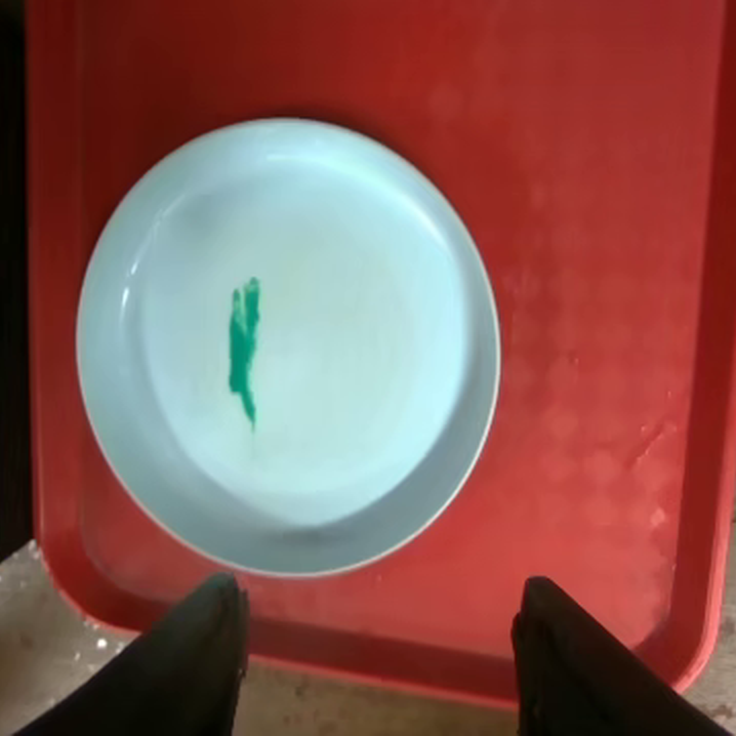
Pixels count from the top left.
Operator: How far sideways must you move the gripper to be aligned with the tray at 575,109, in millimetres?
Robot: 76 right
Operator: Per the end effector's camera, does it need to go up or down to point at the tray at 575,109?
Robot: up
Operator: Distance from the jaw tips to the tray at 575,109 along the approach axis, in millimetres? Just the number.
Robot: 202
